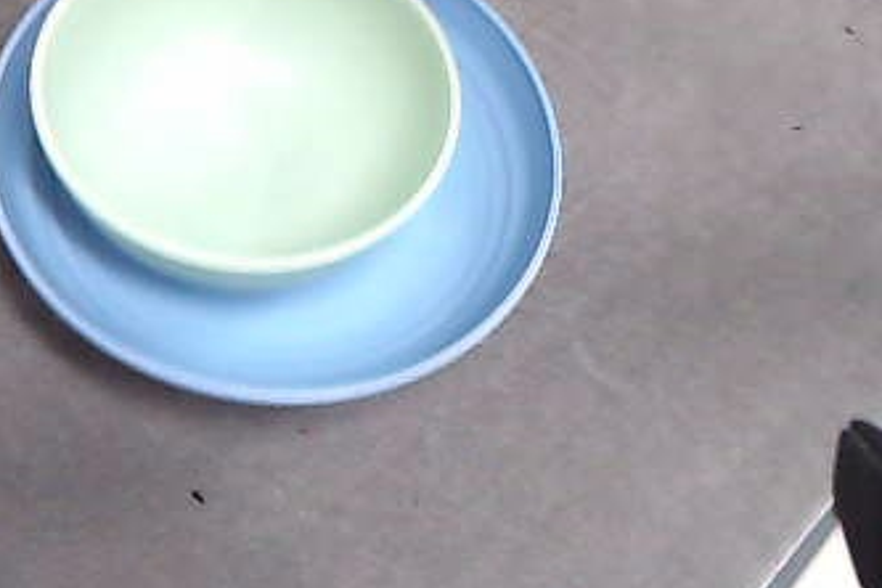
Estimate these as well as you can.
Give me the side offset to the blue plate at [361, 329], measured from the fingertips. Lining my fingers up with the blue plate takes a sideways move of 1.4 centimetres left.
By how much should the gripper move forward to bring its tips level with the blue plate? Counting only the direction the gripper points, the blue plate is ahead of the jaw tips by 28.7 centimetres.
Does the end effector need a leftward or rightward shift to align with the green bowl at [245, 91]? With respect to the fingers, the green bowl is located on the left.
Along the approach direction, how far is the green bowl past the fingertips? The approach depth from the fingertips to the green bowl is about 36.3 centimetres.
